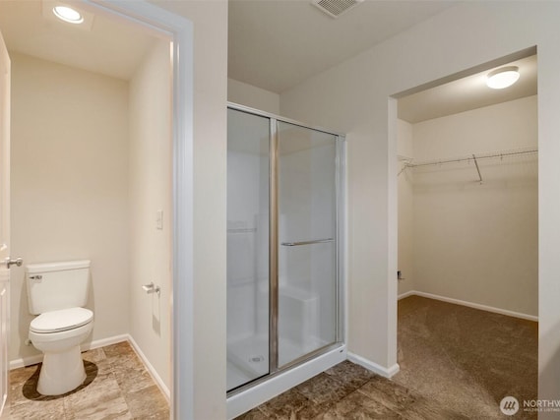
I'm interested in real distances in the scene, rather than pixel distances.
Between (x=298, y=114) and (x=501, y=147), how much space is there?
2632 mm

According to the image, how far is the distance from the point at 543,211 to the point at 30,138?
359 centimetres

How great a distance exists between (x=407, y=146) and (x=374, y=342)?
3.16 metres

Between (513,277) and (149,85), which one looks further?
(513,277)

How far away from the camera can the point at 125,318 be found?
2.74 meters

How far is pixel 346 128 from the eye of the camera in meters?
2.53

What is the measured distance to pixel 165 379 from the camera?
1.96 meters

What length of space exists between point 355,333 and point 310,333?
0.38 meters

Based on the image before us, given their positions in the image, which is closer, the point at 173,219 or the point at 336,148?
the point at 173,219

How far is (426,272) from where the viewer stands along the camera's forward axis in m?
4.30

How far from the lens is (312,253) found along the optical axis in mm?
2470

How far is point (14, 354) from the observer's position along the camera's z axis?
2.26m

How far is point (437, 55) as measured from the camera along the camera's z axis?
1.95m

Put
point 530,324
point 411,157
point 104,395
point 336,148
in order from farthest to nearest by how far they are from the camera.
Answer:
1. point 411,157
2. point 530,324
3. point 336,148
4. point 104,395

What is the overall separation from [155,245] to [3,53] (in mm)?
1375

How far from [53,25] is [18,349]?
248 cm

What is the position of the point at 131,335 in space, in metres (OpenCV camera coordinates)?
(-1.41, 1.19, 2.69)

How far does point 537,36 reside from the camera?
5.13 ft

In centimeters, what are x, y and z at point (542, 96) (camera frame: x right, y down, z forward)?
(139, -60, 154)

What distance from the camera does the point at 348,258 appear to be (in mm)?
2506

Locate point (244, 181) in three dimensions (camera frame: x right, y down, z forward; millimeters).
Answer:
(-263, -211, 2105)

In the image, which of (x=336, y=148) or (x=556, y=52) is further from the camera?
(x=336, y=148)

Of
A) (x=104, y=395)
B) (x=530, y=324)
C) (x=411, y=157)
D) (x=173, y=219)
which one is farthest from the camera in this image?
(x=411, y=157)
